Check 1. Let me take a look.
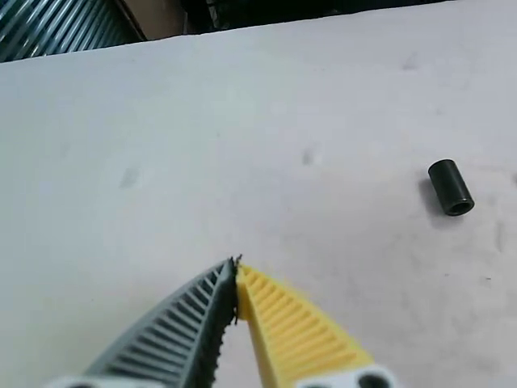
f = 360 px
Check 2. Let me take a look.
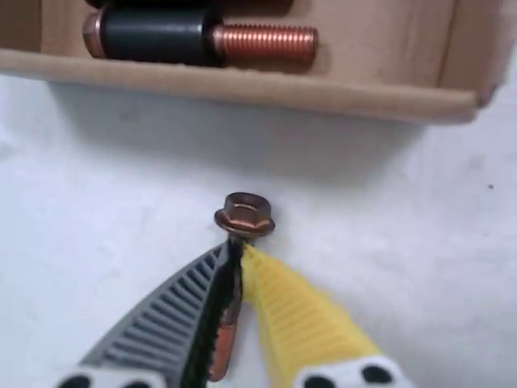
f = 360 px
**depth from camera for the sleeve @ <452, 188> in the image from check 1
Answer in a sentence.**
The depth is 23.0 centimetres.

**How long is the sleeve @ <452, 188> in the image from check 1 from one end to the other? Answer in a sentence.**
It measures roughly 3.7 centimetres.

